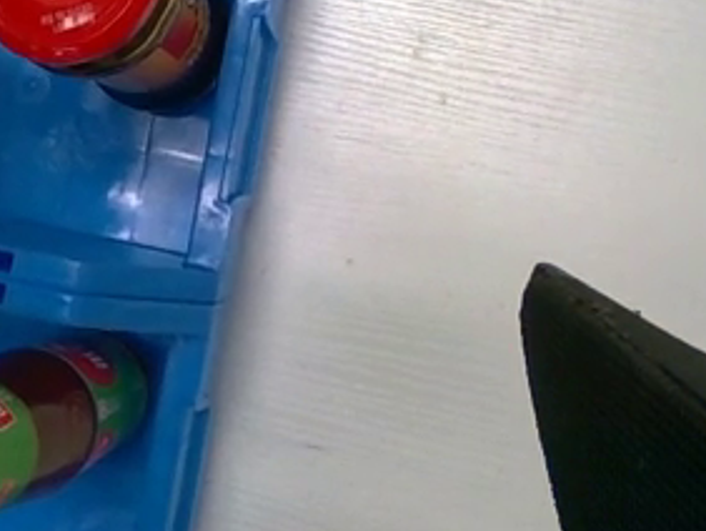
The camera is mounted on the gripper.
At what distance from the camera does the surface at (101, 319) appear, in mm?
334 mm

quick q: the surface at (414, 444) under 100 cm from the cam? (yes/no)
yes

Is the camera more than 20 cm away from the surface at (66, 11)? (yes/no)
yes

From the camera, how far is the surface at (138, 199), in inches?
17.0 in

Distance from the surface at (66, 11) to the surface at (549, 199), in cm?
22.0 cm

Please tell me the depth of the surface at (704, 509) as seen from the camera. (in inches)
3.7 in

